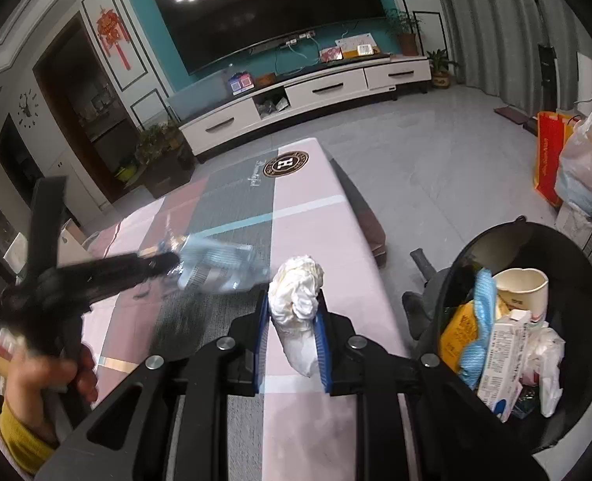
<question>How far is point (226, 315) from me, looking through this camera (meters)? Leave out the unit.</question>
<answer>0.23</answer>
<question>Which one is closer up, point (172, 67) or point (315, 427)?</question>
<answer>point (315, 427)</answer>
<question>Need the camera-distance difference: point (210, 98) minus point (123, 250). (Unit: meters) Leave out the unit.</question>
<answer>1.10</answer>
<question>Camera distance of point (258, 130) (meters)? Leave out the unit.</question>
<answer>1.70</answer>
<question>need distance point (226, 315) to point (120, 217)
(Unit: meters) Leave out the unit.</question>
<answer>2.29</answer>
